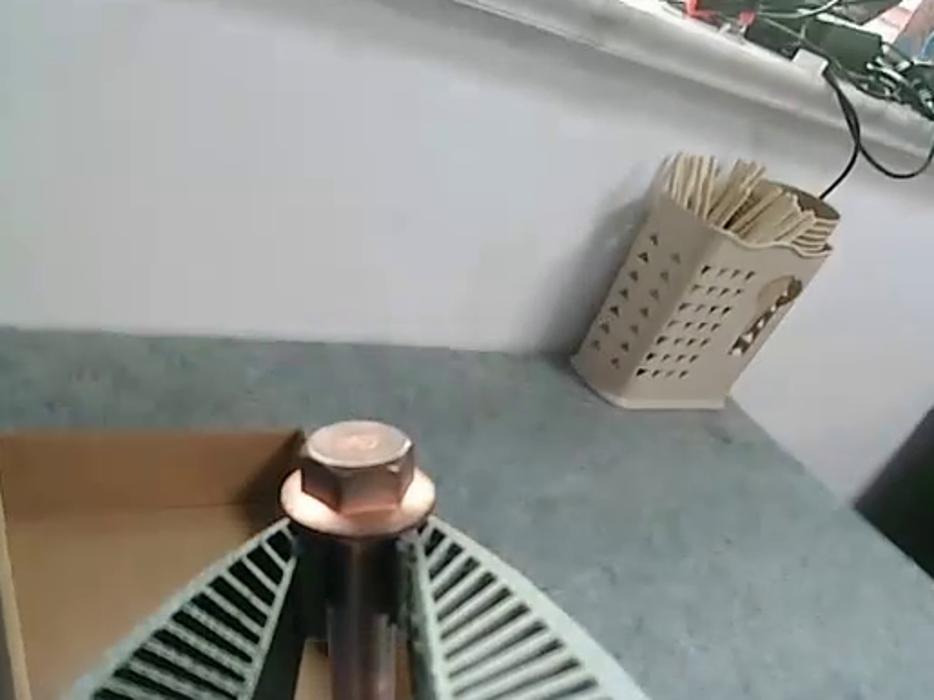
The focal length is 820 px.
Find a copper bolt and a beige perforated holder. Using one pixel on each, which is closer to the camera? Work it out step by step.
Copper bolt: pixel (359, 474), depth: about 11.8 cm
Beige perforated holder: pixel (699, 301), depth: about 63.2 cm
Compare the depths: 11.8 < 63.2
Closer: copper bolt
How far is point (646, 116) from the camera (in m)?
0.58
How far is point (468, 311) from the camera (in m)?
0.63
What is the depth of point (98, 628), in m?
0.33
